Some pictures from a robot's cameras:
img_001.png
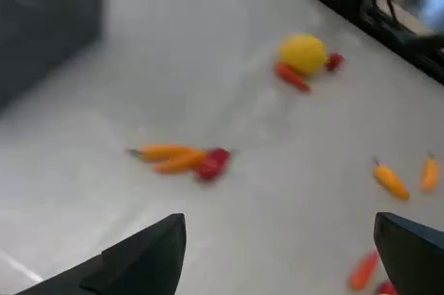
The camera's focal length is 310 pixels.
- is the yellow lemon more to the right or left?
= right
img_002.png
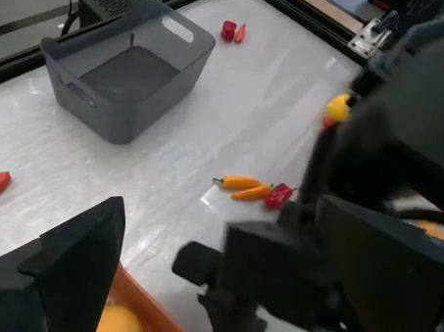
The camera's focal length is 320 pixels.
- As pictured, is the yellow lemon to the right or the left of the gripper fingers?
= left
